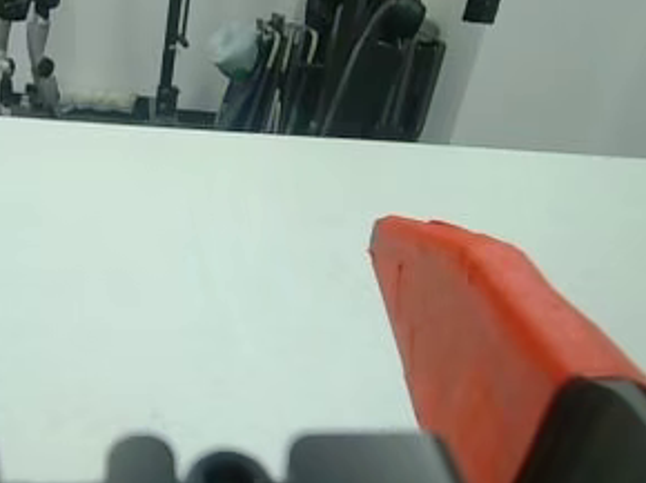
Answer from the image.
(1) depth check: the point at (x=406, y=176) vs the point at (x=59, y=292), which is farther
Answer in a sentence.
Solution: The point at (x=406, y=176) is more distant.
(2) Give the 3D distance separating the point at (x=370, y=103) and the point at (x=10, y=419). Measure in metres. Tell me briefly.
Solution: ~2.074 meters
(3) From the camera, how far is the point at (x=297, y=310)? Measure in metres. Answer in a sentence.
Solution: That's 0.356 meters.
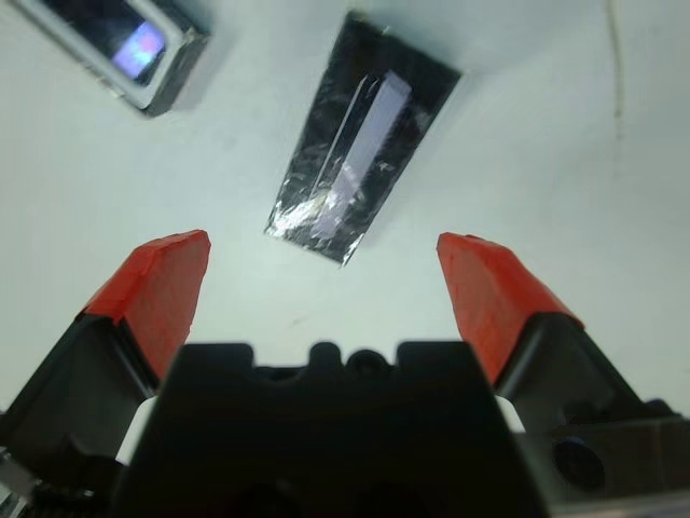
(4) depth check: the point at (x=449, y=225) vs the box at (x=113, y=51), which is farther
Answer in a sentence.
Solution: The point at (x=449, y=225) is more distant.
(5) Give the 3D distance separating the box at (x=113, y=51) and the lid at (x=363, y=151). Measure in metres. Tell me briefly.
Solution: ~0.131 meters
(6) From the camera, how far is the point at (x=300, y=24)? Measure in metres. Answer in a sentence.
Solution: That's 0.157 meters.
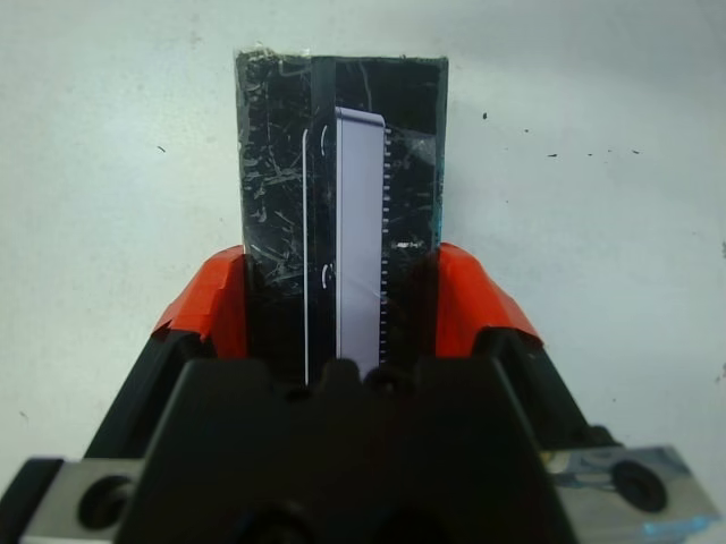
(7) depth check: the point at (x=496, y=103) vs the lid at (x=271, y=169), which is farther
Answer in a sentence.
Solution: The point at (x=496, y=103) is more distant.
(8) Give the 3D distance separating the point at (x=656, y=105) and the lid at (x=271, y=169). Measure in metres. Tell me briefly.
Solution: ~0.176 meters
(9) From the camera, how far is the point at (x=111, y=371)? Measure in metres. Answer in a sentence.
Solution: That's 0.131 meters.
